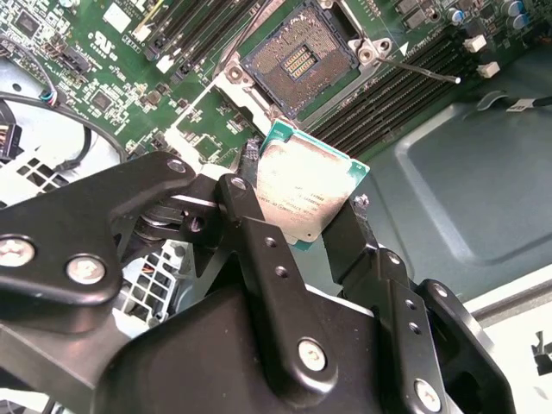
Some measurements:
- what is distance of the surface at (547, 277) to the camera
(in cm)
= 12.4
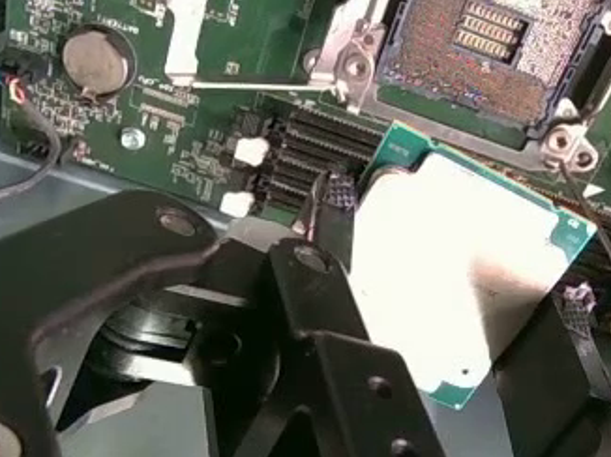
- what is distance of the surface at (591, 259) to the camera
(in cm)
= 26.2
